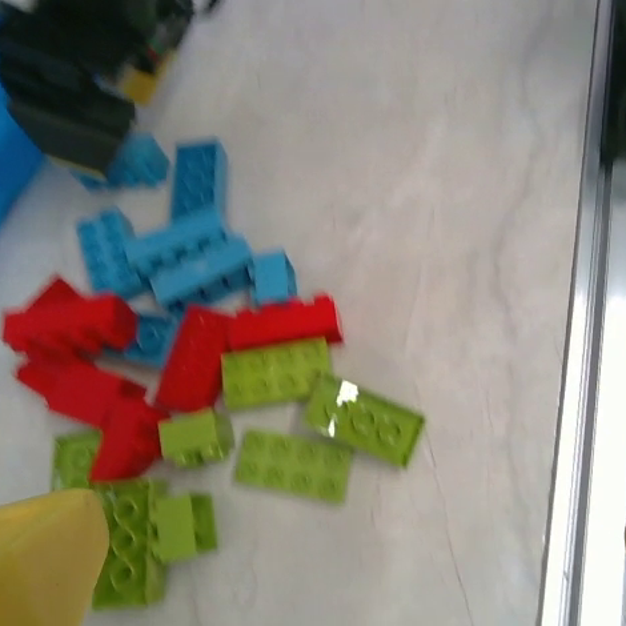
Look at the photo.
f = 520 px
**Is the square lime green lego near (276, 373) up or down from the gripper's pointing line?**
It's down in the gripper's frame.

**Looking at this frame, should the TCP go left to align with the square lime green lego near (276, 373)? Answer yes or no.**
yes

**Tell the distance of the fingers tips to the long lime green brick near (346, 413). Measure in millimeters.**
Close to 196 mm.

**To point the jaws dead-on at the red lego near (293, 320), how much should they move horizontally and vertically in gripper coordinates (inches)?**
Shift 1.5 in left and 2.4 in down.

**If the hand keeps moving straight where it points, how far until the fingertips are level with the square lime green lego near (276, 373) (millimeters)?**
About 190 mm along the axis.

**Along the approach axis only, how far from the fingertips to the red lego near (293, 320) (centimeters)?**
That'd be 20.2 cm.

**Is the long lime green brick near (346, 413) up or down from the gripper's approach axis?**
Go down.

